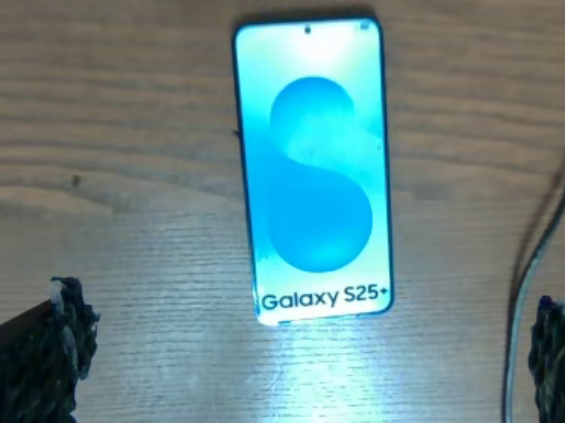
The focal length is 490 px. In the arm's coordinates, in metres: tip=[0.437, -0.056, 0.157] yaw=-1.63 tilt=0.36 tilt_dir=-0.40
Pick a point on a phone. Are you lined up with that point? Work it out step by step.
Phone: at (309, 87)
Where the gripper would land: (275, 187)
Error right in the image ≈ 0.017 m
Error up in the image ≈ 0.051 m
Image right, in the arm's axes = (cos(yaw), sin(yaw)) = (cos(-1.63), sin(-1.63)) = (-0.059, -0.998)
Image up, in the arm's axes = (-sin(yaw), cos(yaw)) = (0.998, -0.059)
Move = error right × image right + error up × image up = 0.017 × (-0.059, -0.998) + 0.051 × (0.998, -0.059) = (0.050, -0.020) m
Target = tip + move = (0.437, -0.056) + (0.050, -0.020) = (0.487, -0.076) m
Distance to move = √(0.050² + (-0.020)²) = 0.054 m
Lined up (within 0.02 m)? 0.054 ≥ 0.02, so no
